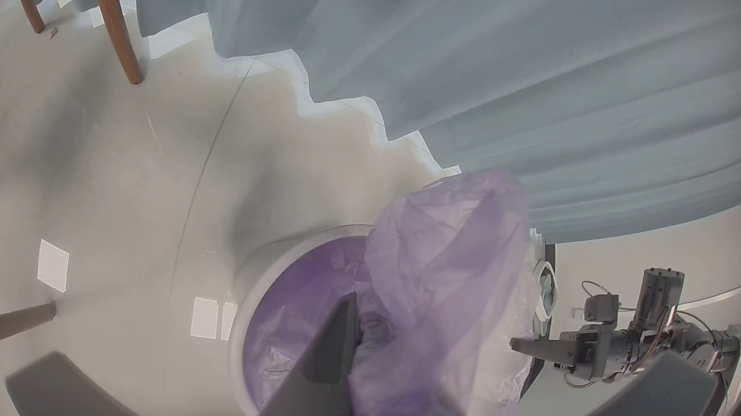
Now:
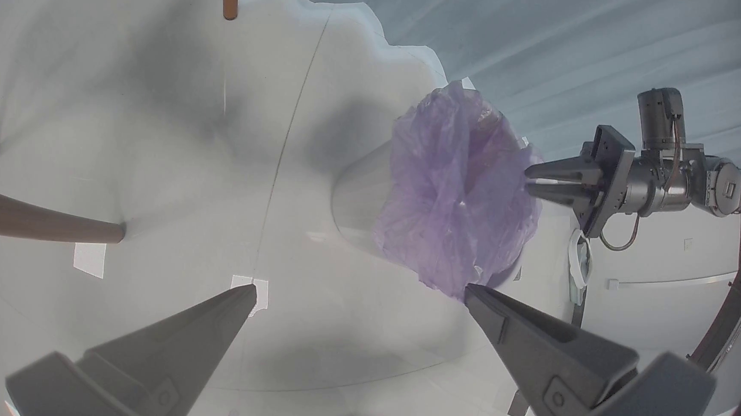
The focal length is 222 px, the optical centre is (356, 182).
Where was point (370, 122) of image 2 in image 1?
[285, 197]
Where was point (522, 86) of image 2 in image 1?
[474, 141]
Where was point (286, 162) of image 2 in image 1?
[185, 251]
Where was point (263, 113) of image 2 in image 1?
[161, 198]
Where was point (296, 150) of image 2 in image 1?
[196, 239]
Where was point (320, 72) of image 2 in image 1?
[228, 142]
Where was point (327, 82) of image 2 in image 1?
[235, 154]
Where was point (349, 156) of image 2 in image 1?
[256, 239]
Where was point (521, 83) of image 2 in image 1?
[473, 138]
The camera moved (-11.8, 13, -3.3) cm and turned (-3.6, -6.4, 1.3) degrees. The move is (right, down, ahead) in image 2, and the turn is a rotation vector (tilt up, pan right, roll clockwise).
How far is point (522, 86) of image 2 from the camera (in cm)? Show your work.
In image 1: (474, 141)
Lens distortion: too large to triangulate
Depth by eye ≈ 50.5 cm
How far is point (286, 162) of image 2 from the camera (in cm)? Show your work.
In image 1: (185, 251)
Lens distortion: too large to triangulate
Depth by eye ≈ 35.7 cm
